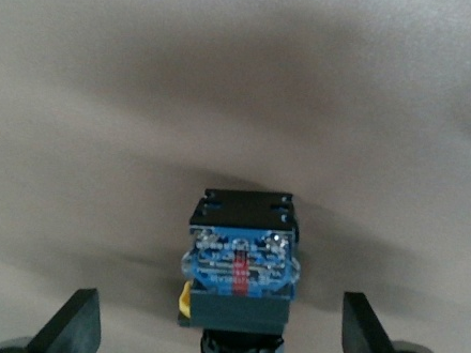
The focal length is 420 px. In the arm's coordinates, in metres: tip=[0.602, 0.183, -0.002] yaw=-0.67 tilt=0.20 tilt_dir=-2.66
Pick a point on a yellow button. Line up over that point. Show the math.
Yellow button: pixel (240, 319)
Going straight down, the gripper lands at: (224, 301)
Offset right in the image ≈ 0.009 m
Offset up in the image ≈ 0.013 m, ignoring height (the point only appears below the landing spot because of the viewpoint)
Image right, in the arm's axes = (cos(yaw), sin(yaw)) = (cos(-0.67), sin(-0.67)) = (0.784, -0.621)
Image up, in the arm's axes = (-sin(yaw), cos(yaw)) = (0.621, 0.784)
Move = offset right × image right + offset up × image up = 0.009 × (0.784, -0.621) + 0.013 × (0.621, 0.784) = (0.015, 0.005) m
Goal = tip + move = (0.602, 0.183) + (0.015, 0.005) = (0.617, 0.188) m
Distance to move = √(0.015² + 0.005²) = 0.016 m
Lined up already (within 0.02 m)? 0.016 < 0.02, so yes
